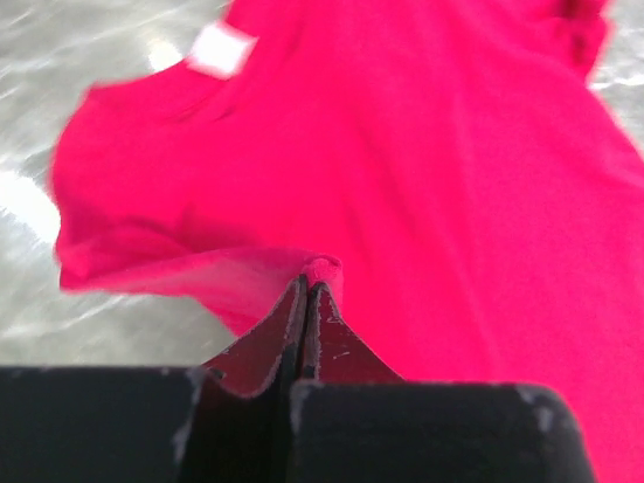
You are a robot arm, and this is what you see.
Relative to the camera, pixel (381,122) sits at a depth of 12.4 in.
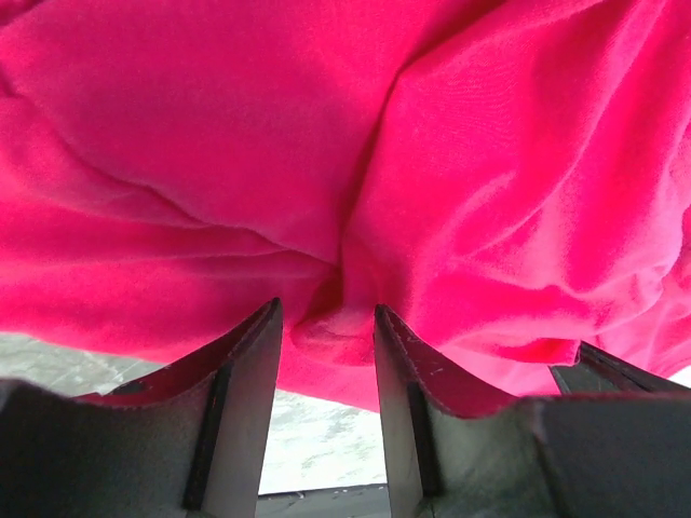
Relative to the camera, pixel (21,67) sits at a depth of 2.7 in.
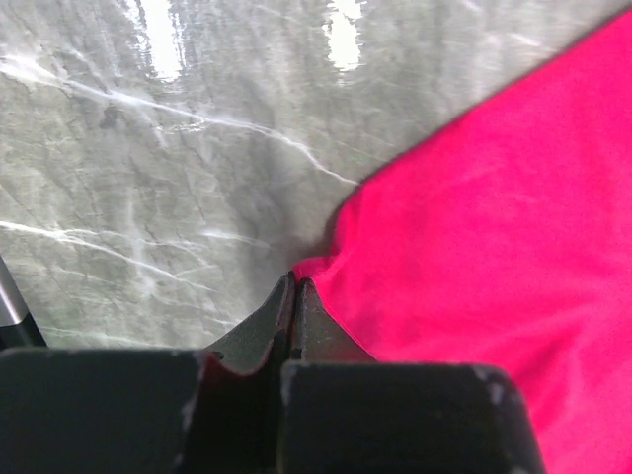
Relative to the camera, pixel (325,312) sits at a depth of 4.2 in.
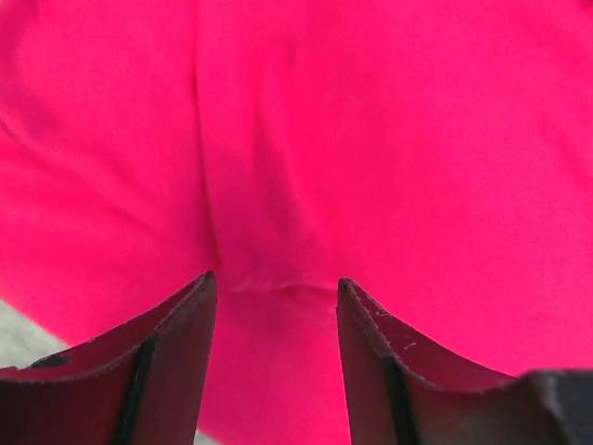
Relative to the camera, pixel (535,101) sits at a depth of 9.7 in.
